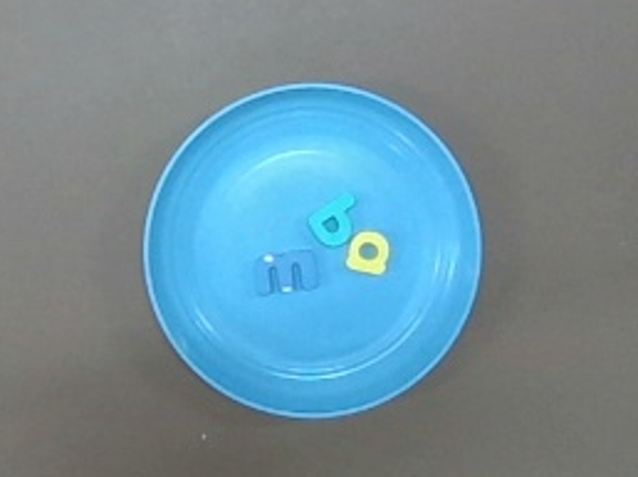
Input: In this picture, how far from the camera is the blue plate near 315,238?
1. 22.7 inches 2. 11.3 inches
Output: 1
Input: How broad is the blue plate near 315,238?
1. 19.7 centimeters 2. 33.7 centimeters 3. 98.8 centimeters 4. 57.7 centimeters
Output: 1
